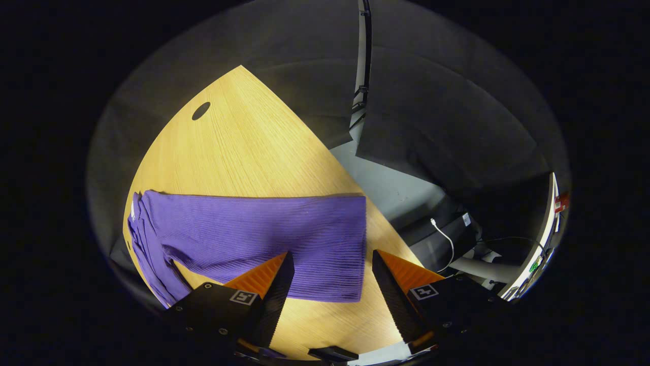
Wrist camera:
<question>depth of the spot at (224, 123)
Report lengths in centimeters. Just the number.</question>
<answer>20.4</answer>
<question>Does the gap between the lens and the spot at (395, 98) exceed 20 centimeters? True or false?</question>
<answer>true</answer>
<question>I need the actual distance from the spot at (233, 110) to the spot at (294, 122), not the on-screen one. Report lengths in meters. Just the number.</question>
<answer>0.129</answer>
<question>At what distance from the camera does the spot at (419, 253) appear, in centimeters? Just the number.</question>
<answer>41.8</answer>
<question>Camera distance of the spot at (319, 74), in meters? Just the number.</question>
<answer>0.404</answer>
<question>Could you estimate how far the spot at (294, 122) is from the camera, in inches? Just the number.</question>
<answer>7.2</answer>
